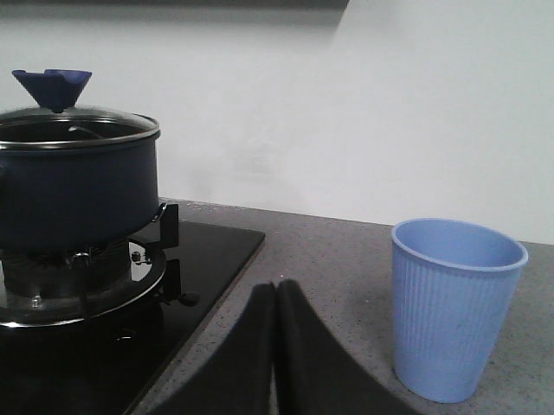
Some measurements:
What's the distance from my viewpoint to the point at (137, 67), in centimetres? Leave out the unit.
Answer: 61.7
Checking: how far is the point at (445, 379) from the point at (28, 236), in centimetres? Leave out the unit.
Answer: 30.7
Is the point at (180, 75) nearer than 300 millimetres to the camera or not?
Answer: No
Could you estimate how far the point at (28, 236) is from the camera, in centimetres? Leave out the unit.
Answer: 32.2
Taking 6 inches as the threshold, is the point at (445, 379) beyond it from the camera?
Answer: Yes
